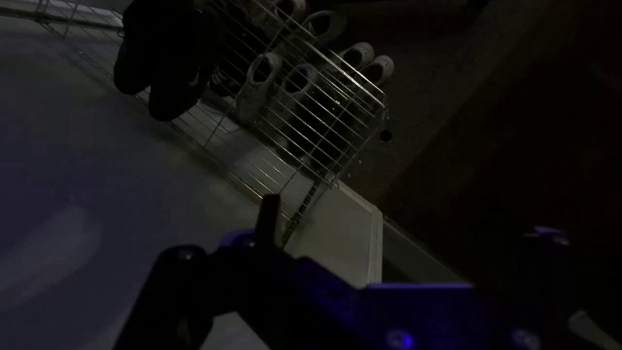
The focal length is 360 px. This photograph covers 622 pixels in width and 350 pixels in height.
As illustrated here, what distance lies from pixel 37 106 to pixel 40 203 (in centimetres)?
13.0

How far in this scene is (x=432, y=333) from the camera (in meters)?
0.081

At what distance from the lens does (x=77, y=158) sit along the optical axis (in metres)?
0.324

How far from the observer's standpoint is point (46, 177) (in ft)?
0.945

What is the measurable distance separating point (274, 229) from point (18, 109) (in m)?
0.328

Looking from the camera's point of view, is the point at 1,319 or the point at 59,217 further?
the point at 59,217

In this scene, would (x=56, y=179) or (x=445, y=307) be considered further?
(x=56, y=179)

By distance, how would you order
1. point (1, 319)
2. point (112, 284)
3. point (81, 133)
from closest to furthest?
1. point (1, 319)
2. point (112, 284)
3. point (81, 133)

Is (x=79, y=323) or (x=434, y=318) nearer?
(x=434, y=318)

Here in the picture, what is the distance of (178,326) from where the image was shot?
81mm

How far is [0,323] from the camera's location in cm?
19.8

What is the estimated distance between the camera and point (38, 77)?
375 millimetres

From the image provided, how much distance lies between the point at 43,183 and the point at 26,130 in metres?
0.064

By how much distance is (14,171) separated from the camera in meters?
0.274

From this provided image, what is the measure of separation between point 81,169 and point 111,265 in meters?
0.105

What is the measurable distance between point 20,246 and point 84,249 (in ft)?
0.124

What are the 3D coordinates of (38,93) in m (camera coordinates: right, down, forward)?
(-0.274, -0.083, 0.356)

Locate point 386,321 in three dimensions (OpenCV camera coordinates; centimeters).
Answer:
(1.5, 3.0, 7.5)

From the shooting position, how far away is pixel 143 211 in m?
0.324

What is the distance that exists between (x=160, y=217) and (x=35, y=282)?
0.115m

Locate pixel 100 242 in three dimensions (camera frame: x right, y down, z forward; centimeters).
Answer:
(-16.3, 5.1, 27.4)

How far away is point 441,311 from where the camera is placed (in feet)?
0.287

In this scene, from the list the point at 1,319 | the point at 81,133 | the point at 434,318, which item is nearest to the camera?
the point at 434,318
